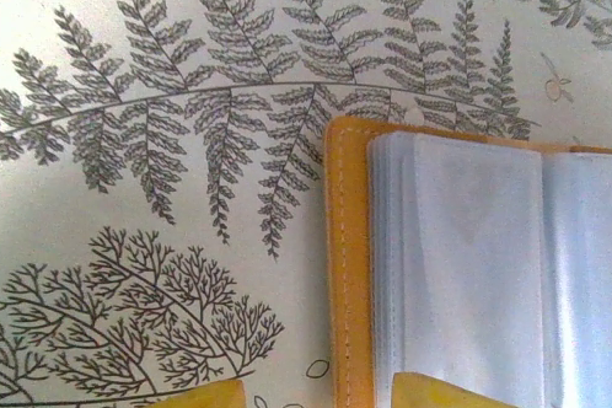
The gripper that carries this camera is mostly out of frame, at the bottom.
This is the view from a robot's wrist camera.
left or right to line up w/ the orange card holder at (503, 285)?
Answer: right
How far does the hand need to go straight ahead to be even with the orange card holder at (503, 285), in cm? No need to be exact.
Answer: 5 cm
